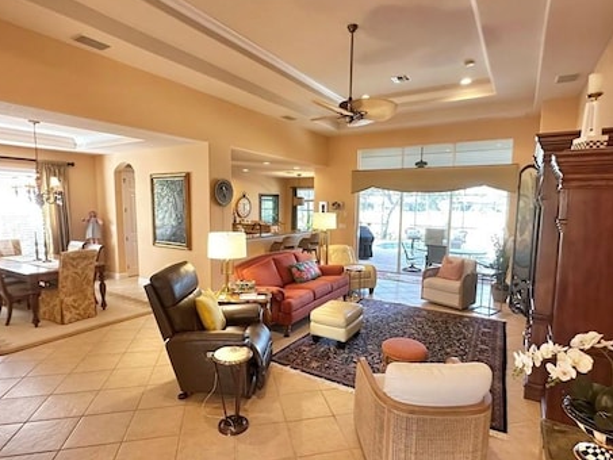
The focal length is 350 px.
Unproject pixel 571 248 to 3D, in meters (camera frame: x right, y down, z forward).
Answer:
(1.76, 0.13, 2.31)

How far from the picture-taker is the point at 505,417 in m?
2.78

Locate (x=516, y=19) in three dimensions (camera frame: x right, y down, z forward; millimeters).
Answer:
(1828, -1823, 3118)

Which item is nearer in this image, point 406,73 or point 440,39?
point 440,39

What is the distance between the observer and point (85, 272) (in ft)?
15.8

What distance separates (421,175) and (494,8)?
14.3ft

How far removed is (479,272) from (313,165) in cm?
419

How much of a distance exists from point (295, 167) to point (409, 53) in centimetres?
457

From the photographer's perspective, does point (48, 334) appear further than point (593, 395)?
Yes

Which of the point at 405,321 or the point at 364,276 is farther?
the point at 364,276

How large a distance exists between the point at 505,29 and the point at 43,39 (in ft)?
14.4

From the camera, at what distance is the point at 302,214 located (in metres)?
11.5

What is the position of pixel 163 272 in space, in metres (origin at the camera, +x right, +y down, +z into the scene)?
(-1.21, 0.37, 2.89)

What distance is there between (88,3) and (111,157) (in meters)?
4.86

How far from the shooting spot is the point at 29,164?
6.76 meters

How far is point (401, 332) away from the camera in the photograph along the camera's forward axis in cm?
457

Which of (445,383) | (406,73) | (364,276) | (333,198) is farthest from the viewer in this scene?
(333,198)

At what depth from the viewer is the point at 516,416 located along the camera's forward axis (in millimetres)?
2803

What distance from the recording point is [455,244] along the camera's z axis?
7254mm

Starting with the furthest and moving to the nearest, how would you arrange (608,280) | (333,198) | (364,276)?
(333,198) > (364,276) > (608,280)

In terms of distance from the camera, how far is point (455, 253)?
23.8 ft

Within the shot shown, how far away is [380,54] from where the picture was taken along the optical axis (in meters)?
4.28

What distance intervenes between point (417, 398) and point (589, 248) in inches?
59.7
